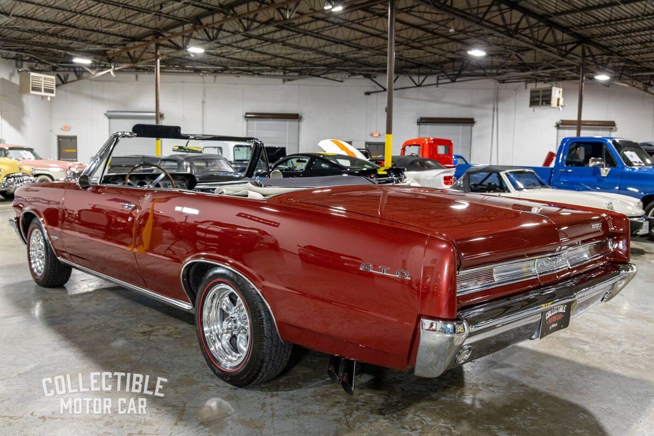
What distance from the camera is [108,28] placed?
52.8 feet

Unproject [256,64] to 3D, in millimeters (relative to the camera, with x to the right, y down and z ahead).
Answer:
(-2975, -6467, 21375)

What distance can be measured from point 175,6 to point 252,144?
36.8ft

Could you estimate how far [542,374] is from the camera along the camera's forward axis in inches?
119

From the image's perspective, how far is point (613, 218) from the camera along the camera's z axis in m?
2.96

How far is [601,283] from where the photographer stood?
8.67ft

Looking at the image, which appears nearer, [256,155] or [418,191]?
[418,191]

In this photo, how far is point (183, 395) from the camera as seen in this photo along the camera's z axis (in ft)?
8.64

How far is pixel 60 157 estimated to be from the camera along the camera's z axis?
23.6 m

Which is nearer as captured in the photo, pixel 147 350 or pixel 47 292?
pixel 147 350

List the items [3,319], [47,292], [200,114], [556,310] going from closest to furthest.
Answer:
[556,310], [3,319], [47,292], [200,114]

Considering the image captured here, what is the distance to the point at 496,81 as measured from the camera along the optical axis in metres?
22.1

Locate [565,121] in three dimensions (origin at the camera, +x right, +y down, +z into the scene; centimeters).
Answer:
(1004, -405, 2136)

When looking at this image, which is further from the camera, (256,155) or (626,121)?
(626,121)

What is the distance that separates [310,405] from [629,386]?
1.83 meters

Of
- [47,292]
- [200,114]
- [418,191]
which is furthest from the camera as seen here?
[200,114]

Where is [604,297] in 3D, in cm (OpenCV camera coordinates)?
(153, 44, 279)

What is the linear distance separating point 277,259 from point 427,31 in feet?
49.2

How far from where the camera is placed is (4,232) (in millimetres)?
7754

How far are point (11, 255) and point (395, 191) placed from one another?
17.1ft

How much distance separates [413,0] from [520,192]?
20.8 ft

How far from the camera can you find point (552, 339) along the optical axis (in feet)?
12.0

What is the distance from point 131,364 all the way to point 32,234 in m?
2.23
